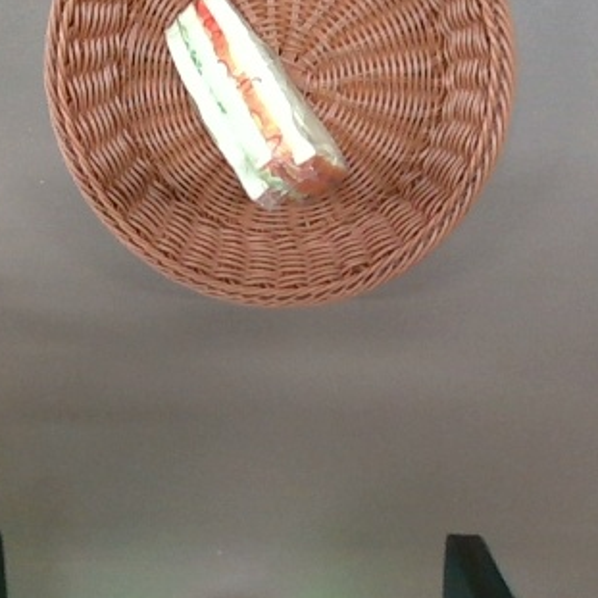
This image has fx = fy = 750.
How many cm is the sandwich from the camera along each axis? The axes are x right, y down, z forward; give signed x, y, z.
(-1.9, -11.5, 42.7)
